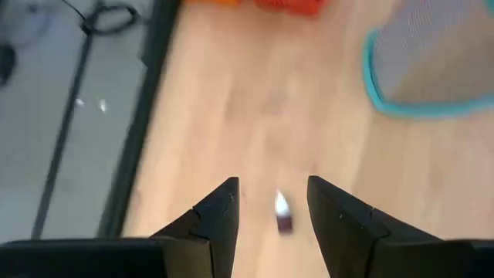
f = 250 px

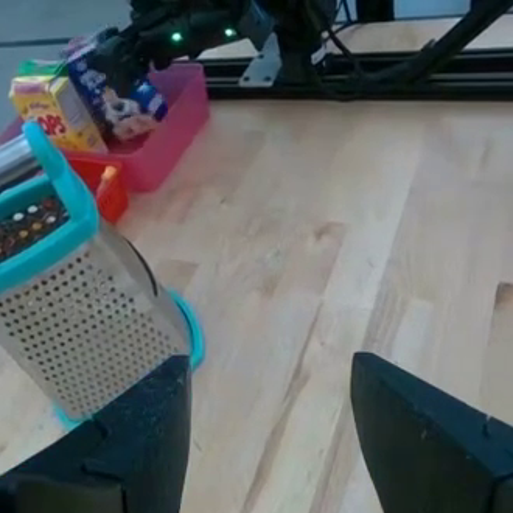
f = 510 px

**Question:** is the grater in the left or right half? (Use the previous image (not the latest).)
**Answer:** right

